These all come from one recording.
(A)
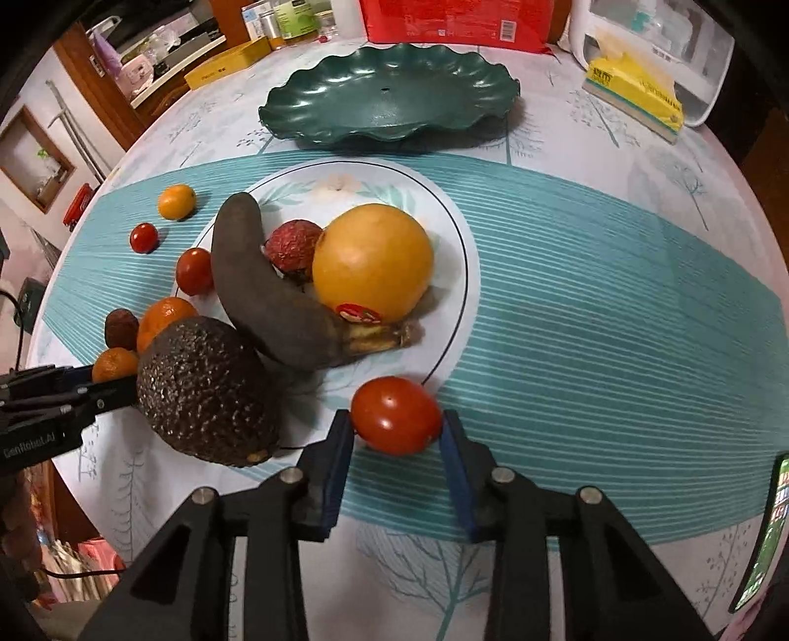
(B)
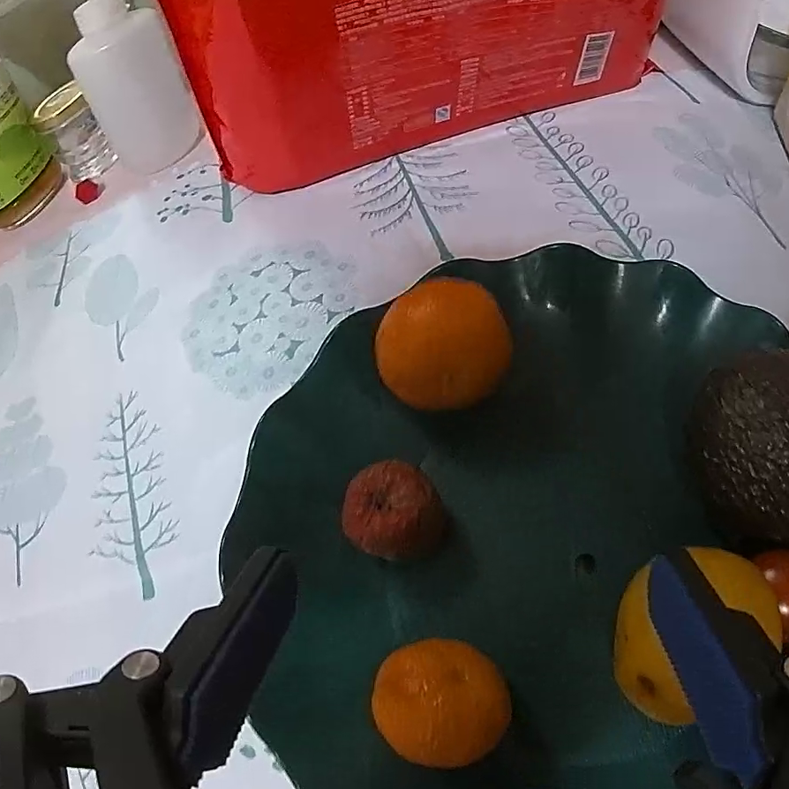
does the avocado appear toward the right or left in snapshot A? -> Left.
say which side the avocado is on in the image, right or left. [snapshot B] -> Right.
